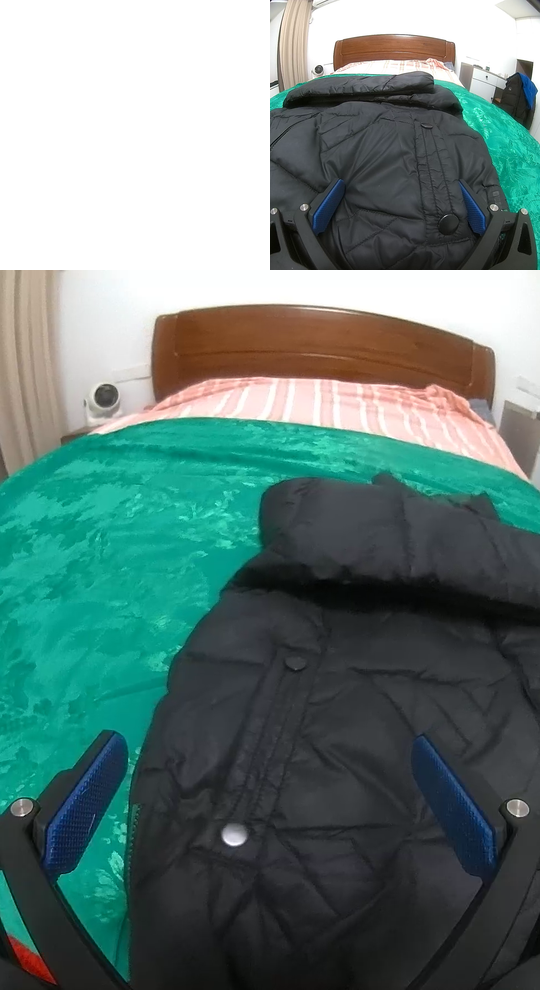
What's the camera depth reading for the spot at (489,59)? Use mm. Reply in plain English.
The spot at (489,59) lies at roughly 1566 mm from the camera.
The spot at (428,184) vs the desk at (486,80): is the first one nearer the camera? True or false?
true
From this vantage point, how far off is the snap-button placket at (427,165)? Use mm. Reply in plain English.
The depth at the snap-button placket at (427,165) is 101 mm.
